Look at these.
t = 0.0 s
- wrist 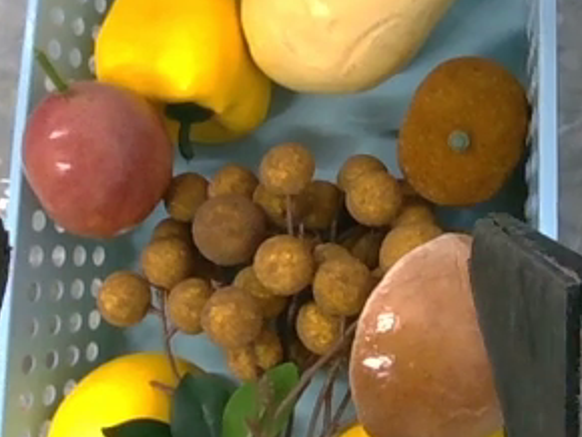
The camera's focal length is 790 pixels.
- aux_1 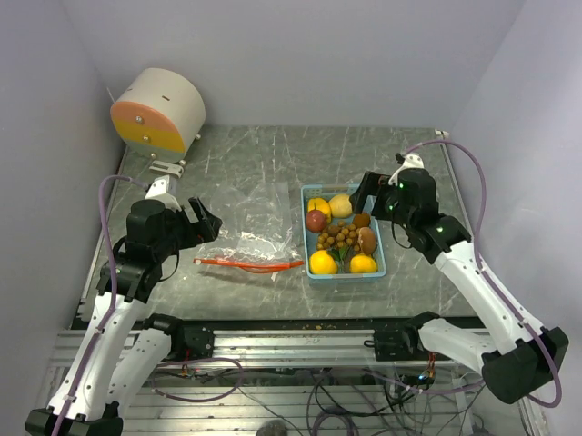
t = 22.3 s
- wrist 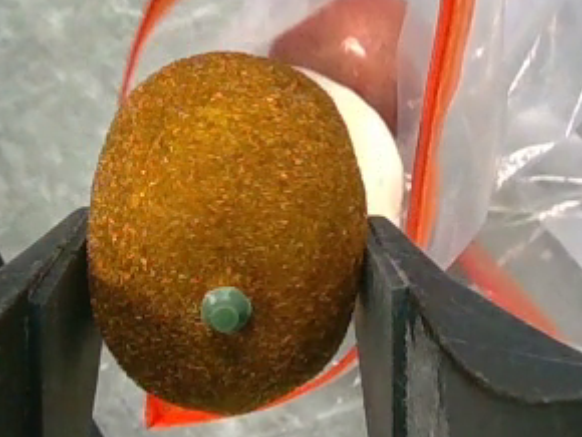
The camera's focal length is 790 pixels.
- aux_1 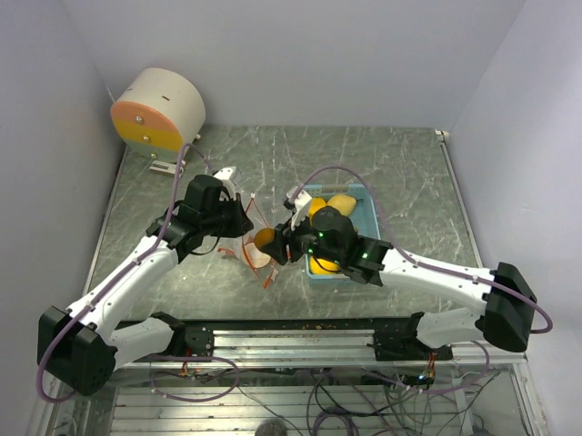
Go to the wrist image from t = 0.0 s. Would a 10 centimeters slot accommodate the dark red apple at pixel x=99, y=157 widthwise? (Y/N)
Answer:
Y
